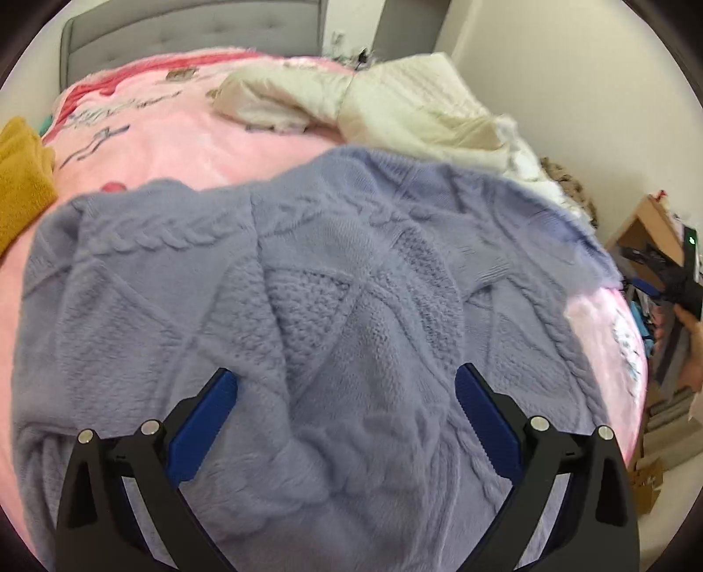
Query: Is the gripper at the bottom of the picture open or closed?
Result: It is open.
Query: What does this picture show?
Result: A gripper faces a bed with a large greyish-blue knit textile spread over pink bedding, with a bunched cream cover and a yellow cloth nearby.
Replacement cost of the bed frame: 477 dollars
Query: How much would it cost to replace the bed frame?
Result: 477 dollars
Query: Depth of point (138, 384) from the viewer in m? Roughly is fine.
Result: 0.11
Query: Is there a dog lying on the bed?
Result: No, there isn't.
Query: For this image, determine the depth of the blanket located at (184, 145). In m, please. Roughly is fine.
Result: 0.29
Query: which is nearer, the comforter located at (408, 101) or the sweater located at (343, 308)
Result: sweater
